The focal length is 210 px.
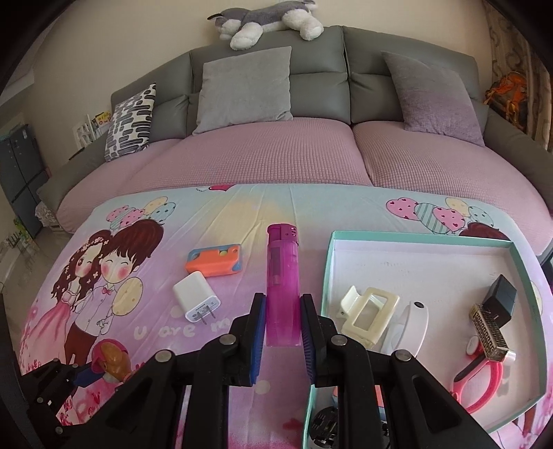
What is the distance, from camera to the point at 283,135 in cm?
56.1

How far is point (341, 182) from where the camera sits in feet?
1.329

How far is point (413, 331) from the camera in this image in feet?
0.415

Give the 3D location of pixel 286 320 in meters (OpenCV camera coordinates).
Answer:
(0.004, 0.044, 0.115)

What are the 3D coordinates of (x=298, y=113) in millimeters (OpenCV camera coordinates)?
(74, -524, 736)

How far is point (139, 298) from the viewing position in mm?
237

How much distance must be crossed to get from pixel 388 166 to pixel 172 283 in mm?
483

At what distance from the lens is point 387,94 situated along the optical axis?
0.614m

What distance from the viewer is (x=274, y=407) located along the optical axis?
14.4 cm

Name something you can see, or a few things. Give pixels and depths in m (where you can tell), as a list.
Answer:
- bedspread (242, 207): 0.332 m
- cream hair clip (368, 316): 0.163 m
- white round case (411, 323): 0.130 m
- pink band (479, 383)
- teal tray (327, 263)

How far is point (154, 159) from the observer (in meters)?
0.639

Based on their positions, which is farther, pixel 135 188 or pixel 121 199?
pixel 135 188

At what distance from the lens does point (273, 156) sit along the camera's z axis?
1.539 ft

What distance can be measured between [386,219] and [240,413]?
11.62 inches

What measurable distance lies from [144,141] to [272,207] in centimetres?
97.4

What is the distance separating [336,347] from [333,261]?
16.7cm

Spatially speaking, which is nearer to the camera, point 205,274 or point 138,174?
point 205,274

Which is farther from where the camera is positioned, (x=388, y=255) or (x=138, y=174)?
(x=138, y=174)
